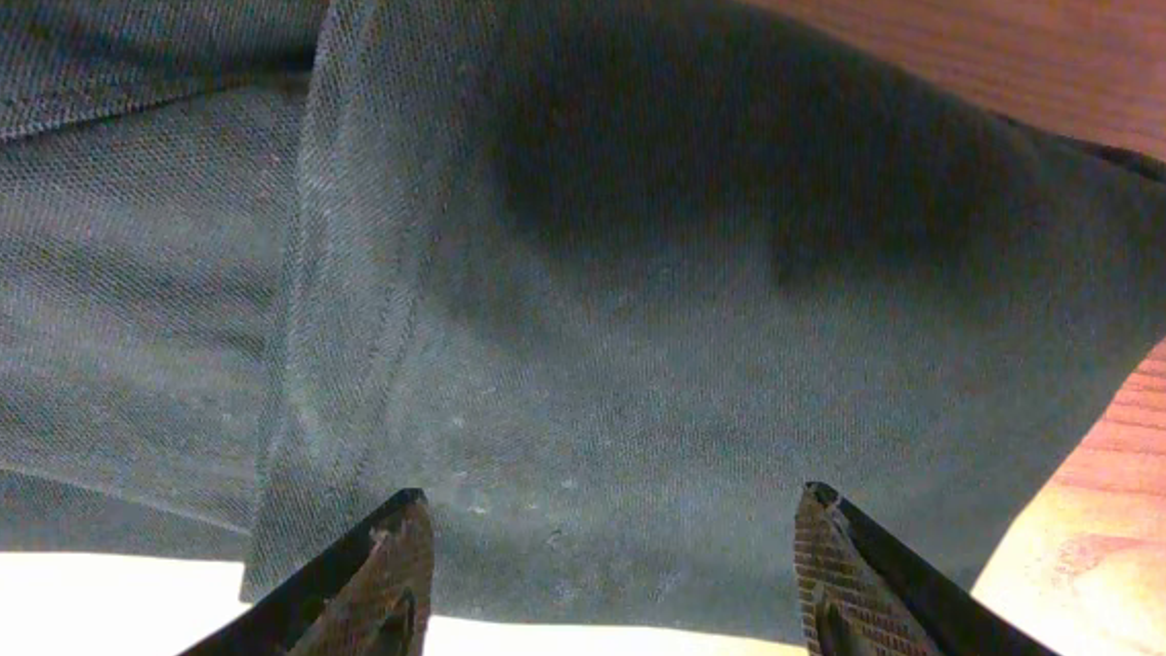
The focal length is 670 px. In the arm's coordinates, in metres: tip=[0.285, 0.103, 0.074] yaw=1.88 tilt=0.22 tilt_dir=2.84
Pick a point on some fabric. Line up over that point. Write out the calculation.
Fabric: pixel (589, 265)
Where the gripper would land: (573, 363)
Error right in the picture ≈ 0.004 m
Error up in the picture ≈ 0.027 m
Picture right, in the arm's axes = (cos(yaw), sin(yaw)) = (cos(1.88), sin(1.88)) = (-0.304, 0.953)
Picture up, in the arm's axes = (-sin(yaw), cos(yaw)) = (-0.953, -0.304)
Move = error right × picture right + error up × picture up = 0.004 × (-0.304, 0.953) + 0.027 × (-0.953, -0.304) = (-0.027, -0.004) m
Target = tip + move = (0.285, 0.103) + (-0.027, -0.004) = (0.258, 0.099) m
Distance to move = √((-0.027)² + (-0.004)²) = 0.027 m
Lined up to begin with (within 0.02 m)? 0.027 ≥ 0.02, so no
